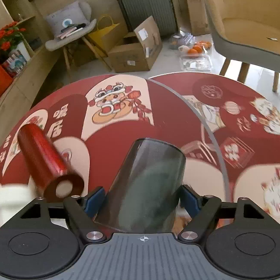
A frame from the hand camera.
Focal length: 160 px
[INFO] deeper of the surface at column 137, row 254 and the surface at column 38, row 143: surface at column 38, row 143
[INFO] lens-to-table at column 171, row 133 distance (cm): 22.5
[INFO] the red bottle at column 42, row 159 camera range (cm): 18.4
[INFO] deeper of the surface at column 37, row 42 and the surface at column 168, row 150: surface at column 37, row 42
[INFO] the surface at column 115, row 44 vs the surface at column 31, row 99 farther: surface at column 115, row 44
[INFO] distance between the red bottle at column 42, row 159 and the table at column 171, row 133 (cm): 18.2
